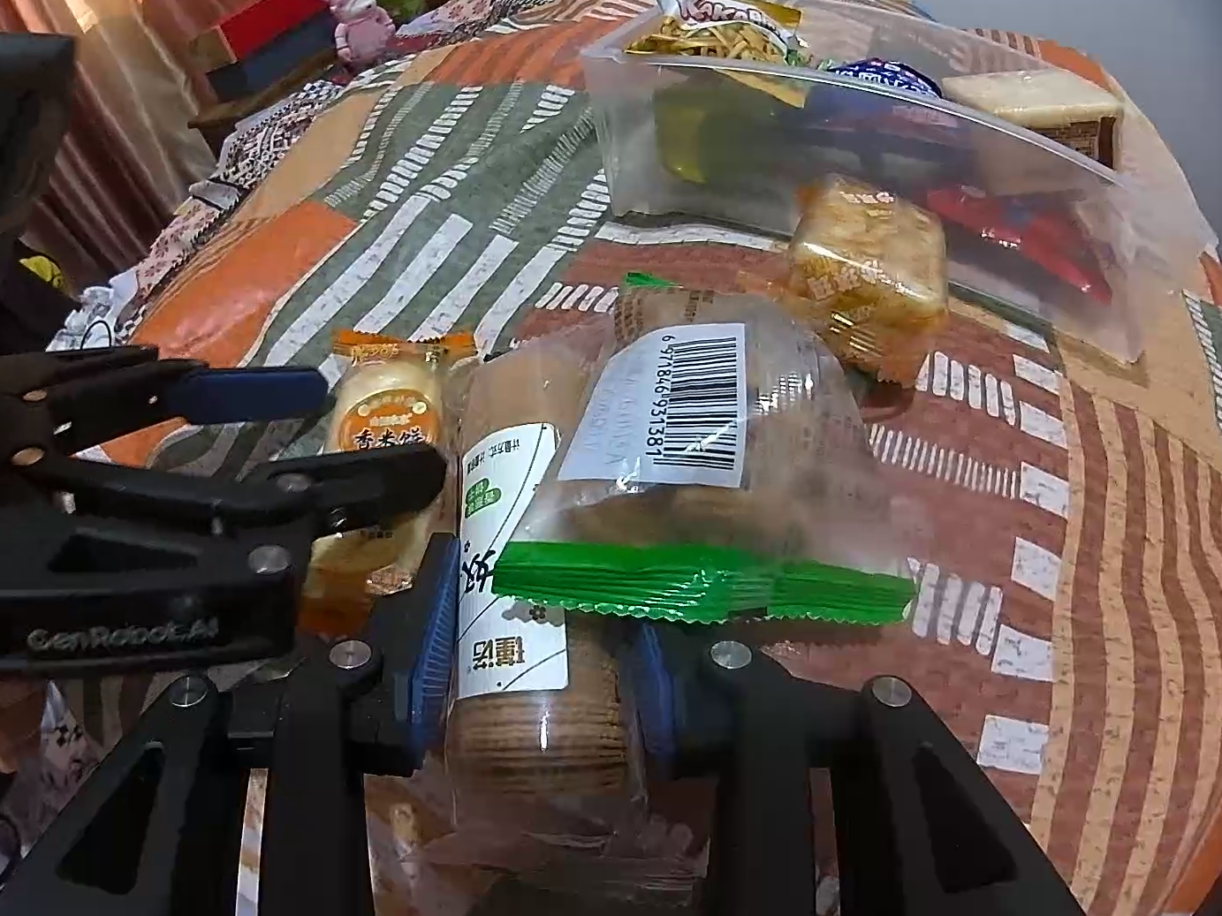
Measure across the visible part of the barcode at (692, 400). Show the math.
Real size ≈ 1.1 cm
Opposite edges: (665, 398), (737, 404)
Size in pixels = √((737 - 665)² + (404 - 398)²) = 72 px
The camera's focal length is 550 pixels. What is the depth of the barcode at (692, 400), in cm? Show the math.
Distance from the camera = focal length × real size / size in pixels = 550 × 1.1 / 72 = 8.4 cm
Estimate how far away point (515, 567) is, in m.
0.082
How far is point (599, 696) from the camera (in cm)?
8.0
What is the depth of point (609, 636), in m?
0.086
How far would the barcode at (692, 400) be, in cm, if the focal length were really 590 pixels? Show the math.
Distance from the camera = focal length × real size / size in pixels = 590 × 1.1 / 72 = 9.0 cm
